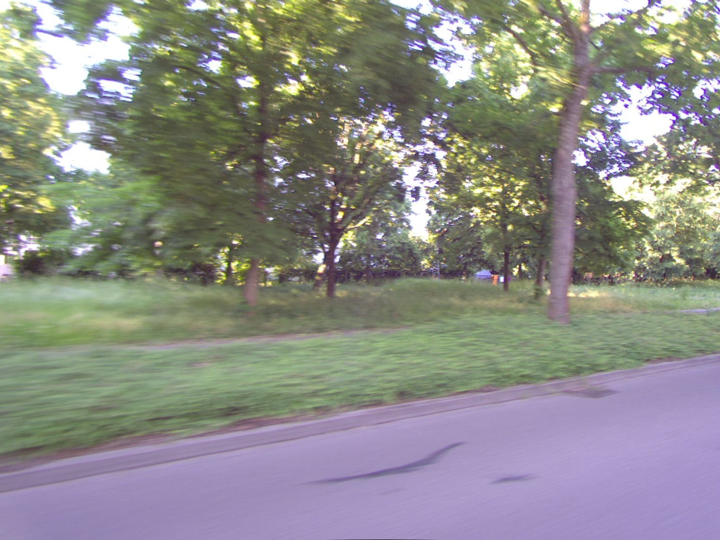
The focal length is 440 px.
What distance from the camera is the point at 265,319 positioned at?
11.5m

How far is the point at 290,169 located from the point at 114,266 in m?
5.15

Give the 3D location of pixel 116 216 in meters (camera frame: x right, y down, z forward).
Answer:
(-5.10, -1.08, 9.64)

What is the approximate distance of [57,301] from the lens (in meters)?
11.5

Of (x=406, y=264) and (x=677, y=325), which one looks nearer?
(x=677, y=325)

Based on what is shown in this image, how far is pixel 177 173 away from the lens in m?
9.04

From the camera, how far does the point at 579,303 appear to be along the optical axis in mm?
16543

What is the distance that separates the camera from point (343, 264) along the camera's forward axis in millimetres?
35500

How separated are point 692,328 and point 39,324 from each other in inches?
538

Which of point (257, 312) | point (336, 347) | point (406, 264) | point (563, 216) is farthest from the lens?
point (406, 264)

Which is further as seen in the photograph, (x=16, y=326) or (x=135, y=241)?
(x=135, y=241)

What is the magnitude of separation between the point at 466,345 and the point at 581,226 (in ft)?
42.2

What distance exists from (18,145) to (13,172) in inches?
46.2

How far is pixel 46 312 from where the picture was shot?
10.0 metres

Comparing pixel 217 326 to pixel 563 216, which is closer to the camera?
pixel 563 216

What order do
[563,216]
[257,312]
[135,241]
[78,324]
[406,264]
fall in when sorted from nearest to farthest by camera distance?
[563,216]
[78,324]
[135,241]
[257,312]
[406,264]

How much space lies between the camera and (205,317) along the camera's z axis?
10586 millimetres

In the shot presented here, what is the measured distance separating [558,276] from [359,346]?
4665 mm

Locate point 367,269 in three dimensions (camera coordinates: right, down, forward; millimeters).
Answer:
(628, -7, 35124)

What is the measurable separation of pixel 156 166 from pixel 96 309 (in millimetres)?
4025

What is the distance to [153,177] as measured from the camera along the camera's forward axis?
29.6ft

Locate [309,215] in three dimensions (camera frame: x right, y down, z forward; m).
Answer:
(-2.33, -2.44, 20.78)

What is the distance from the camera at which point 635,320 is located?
936 centimetres
